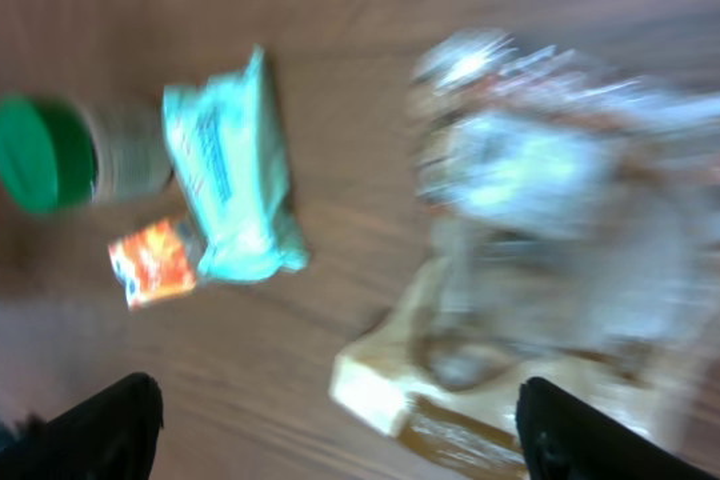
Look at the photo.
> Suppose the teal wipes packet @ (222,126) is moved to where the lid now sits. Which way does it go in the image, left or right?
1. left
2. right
1
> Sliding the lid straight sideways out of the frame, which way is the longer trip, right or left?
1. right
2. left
1
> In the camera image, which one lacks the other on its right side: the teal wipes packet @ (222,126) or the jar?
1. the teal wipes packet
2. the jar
1
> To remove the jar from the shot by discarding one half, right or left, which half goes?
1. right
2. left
2
